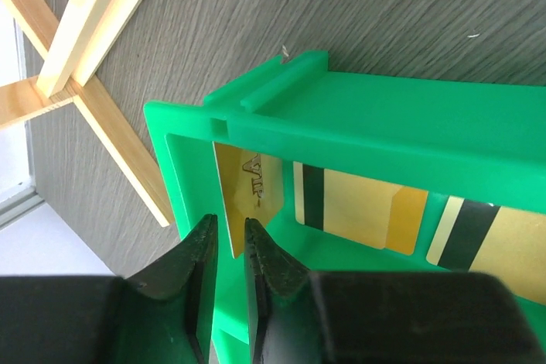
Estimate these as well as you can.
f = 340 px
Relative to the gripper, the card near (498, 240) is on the right.
